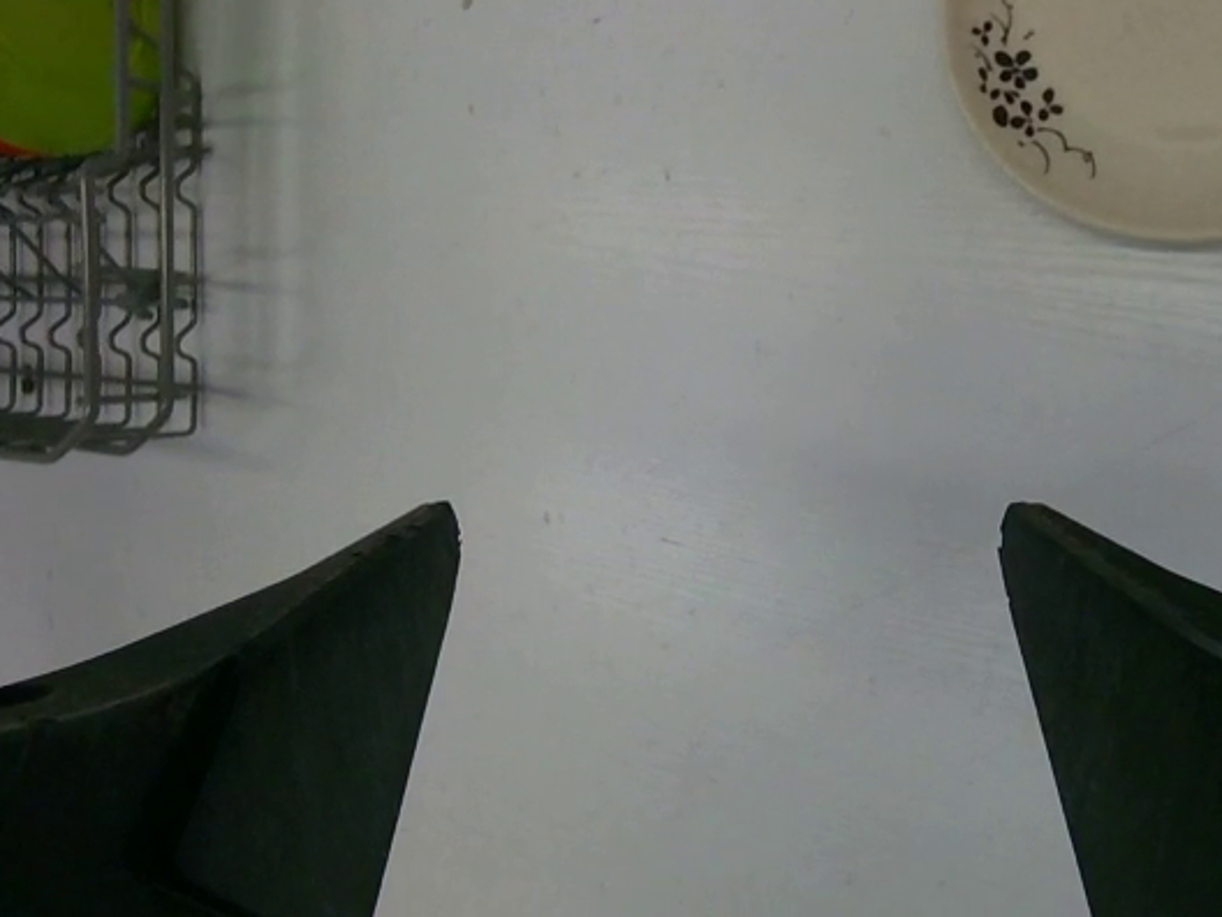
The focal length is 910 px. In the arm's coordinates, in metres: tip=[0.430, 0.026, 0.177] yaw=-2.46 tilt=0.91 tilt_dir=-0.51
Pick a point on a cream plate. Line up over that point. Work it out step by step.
Cream plate: pixel (1188, 35)
Spot straight below the gripper: (960, 443)
Gap right in the image ~ 0.073 m
Gap up in the image ~ 0.126 m
Image right, in the arm's axes = (cos(yaw), sin(yaw)) = (cos(-2.46), sin(-2.46)) = (-0.777, -0.630)
Image up, in the arm's axes = (-sin(yaw), cos(yaw)) = (0.630, -0.777)
Move = gap right * image right + gap up * image up = 0.073 * (-0.777, -0.630) + 0.126 * (0.630, -0.777) = (0.023, -0.144) m
Target = tip + move = (0.430, 0.026) + (0.023, -0.144) = (0.453, -0.118) m
Distance to move = sqrt(0.023**2 + (-0.144)**2) = 0.146 m
Lined up to begin with (within 0.02 m)? 0.146 >= 0.02, so no
